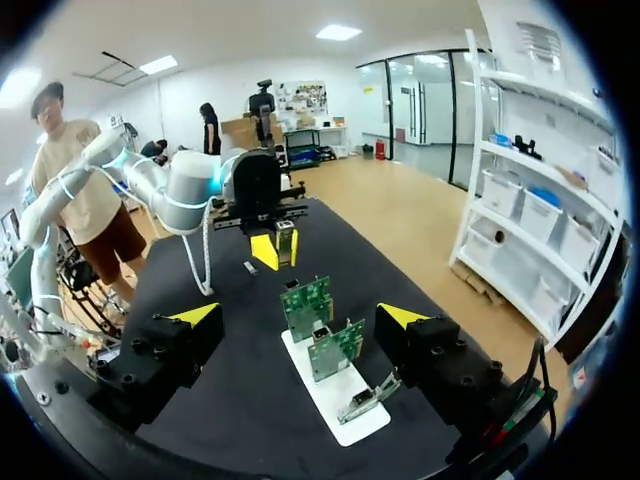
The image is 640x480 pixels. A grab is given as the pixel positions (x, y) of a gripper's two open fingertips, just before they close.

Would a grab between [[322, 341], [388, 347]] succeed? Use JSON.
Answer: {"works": false, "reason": "finger_hits_object"}

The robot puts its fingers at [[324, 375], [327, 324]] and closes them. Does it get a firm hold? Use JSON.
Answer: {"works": true}

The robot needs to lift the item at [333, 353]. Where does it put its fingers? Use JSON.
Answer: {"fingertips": [[300, 362], [364, 325]]}

